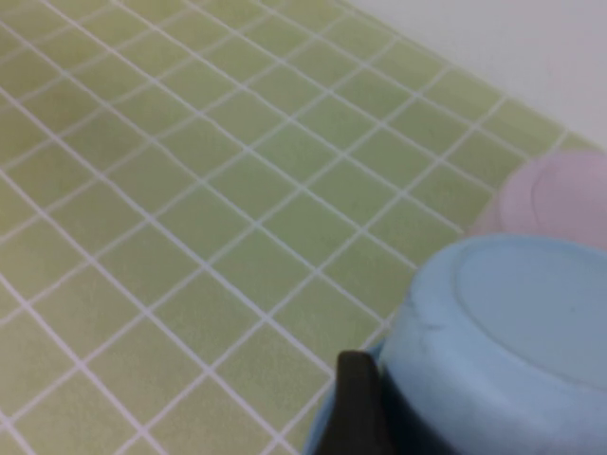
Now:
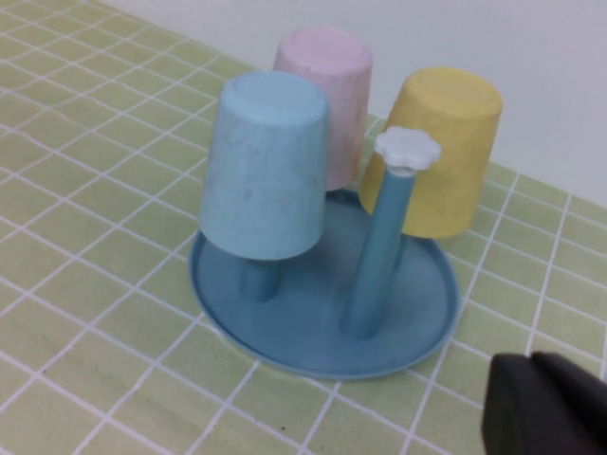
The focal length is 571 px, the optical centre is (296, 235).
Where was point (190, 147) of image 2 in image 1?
[333, 218]
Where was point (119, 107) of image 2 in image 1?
[245, 138]
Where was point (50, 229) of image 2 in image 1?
[121, 370]
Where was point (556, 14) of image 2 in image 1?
out of view
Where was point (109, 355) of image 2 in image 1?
out of view
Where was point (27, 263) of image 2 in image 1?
[81, 437]
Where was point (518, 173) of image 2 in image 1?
out of view
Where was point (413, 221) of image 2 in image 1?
out of view
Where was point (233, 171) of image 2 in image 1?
out of view
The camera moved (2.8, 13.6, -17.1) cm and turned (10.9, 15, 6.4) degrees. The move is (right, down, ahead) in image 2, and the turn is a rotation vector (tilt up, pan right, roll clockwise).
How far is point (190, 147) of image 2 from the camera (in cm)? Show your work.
In image 1: (333, 218)
Lens distortion: small
Corrected for the turn = (333, 218) rotated by (-10.9, -15, -6.4) degrees = (185, 333)
Parallax in y = 333 - 147 = 186 px
Pixels from centre = 333 - 235 = 98 px
Depth = (focal length · move down - pixels from centre · move ahead) / parallax = (571 · 13.6 - 98 · (-17.1)) / 186 = (7765.6 - (-1675.8)) / 186 = 9441.4 / 186 = 50.8 cm
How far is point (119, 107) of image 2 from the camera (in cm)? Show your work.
In image 1: (245, 138)
Lens distortion: small
Corrected for the turn = (245, 138) rotated by (-10.9, -15, -6.4) degrees = (84, 261)
Parallax in y = 261 - 107 = 154 px
Pixels from centre = 261 - 235 = 26 px
Depth = (focal length · move down - pixels from centre · move ahead) / parallax = (571 · 13.6 - 26 · (-17.1)) / 154 = (7765.6 - (-444.6)) / 154 = 8210.2 / 154 = 53.3 cm
